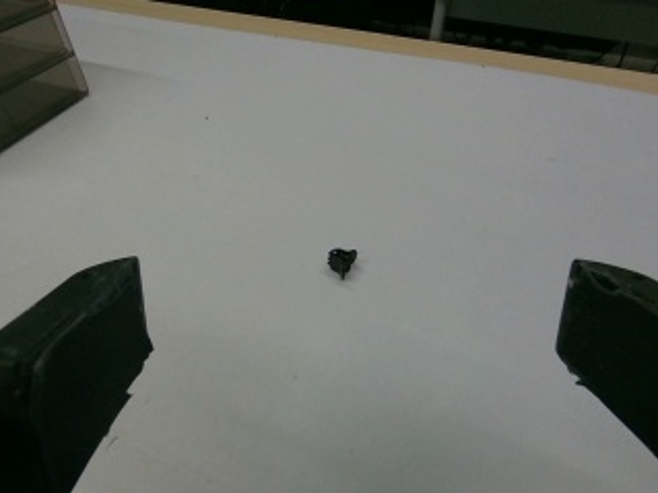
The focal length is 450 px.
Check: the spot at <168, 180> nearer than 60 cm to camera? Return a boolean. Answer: True
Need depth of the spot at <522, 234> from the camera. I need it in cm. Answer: 25 cm or so.
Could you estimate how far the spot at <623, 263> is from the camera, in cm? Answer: Looks like 23 cm.
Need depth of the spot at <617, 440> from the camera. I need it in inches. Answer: Approximately 7 in.
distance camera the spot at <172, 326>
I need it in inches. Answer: The spot at <172, 326> sits about 8 in away.
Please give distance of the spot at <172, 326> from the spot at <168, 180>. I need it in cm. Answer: My estimate is 11 cm.
